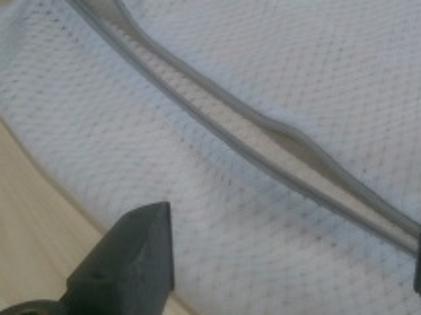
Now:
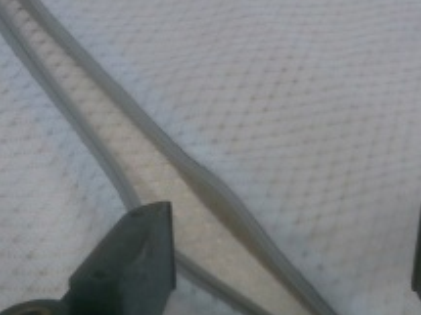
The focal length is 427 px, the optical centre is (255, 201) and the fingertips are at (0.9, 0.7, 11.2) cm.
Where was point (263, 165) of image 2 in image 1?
[324, 115]
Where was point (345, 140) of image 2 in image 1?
[383, 93]
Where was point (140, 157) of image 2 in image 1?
[233, 123]
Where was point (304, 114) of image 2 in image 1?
[349, 80]
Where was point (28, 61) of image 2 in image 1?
[144, 72]
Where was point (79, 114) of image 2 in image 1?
[185, 100]
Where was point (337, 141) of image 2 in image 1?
[377, 95]
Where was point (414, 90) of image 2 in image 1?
out of view
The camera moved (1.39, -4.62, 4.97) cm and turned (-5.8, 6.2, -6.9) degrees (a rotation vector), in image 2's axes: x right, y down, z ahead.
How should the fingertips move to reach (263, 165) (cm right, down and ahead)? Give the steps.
Same point in image 1: (324, 115)
Lens distortion: small
Without the rotation = (324, 115) rotated by (5.8, -6.2, 6.9) degrees = (291, 77)
Shift in y = 77 - 165 = -88 px
Pixels from centre = 77 - 201 = -124 px
Depth = (focal length · move down - pixels from centre · move ahead) / shift = (427 · (-4.62) - (-124) · 4.97) / (-88) = (-1972.74 - (-616.28)) / (-88) = -1356.46 / (-88) = 15.4 cm
Right of the camera = (x - centre x) · depth / focal length = (263 - 255) · 15.4 / 427 = 0.3 cm
Down from the camera = (y - centre y) · depth / focal length = (165 - 201) · 15.4 / 427 = -1.3 cm
From the fingertips = (right, down, depth) - fingertips = (0.3, -1.3, 15.4) - (0.9, 0.7, 11.2) = (-0.6, -2.0, 4.2) cm
If I closed now, would that point be between the fingertips? no
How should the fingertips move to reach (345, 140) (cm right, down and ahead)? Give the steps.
Same point in image 1: (383, 93)
Lens distortion: small
Without the rotation = (383, 93) rotated by (5.8, -6.2, 6.9) degrees = (352, 63)
Shift in y = 63 - 140 = -77 px
Pixels from centre = 63 - 201 = -138 px
Depth = (focal length · move down - pixels from centre · move ahead) / shift = (427 · (-4.62) - (-138) · 4.97) / (-77) = (-1972.74 - (-685.86)) / (-77) = -1286.88 / (-77) = 16.7 cm
Right of the camera = (x - centre x) · depth / focal length = (345 - 255) · 16.7 / 427 = 3.5 cm
Down from the camera = (y - centre y) · depth / focal length = (140 - 201) · 16.7 / 427 = -2.4 cm
From the fingertips = (right, down, depth) - fingertips = (3.5, -2.4, 16.7) - (0.9, 0.7, 11.2) = (2.6, -3.1, 5.5) cm
If I closed now, would that point be between the fingertips? no
